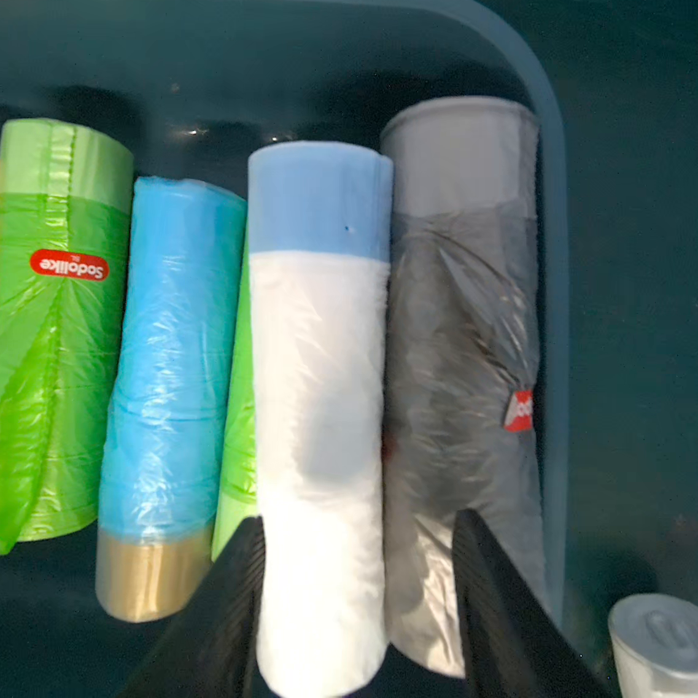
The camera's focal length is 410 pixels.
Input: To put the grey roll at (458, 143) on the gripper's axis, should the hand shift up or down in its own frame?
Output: Up.
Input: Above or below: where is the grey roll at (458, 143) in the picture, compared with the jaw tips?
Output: Above.
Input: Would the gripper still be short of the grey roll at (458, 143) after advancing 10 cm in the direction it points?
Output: No.
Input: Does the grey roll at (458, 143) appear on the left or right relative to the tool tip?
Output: Right.
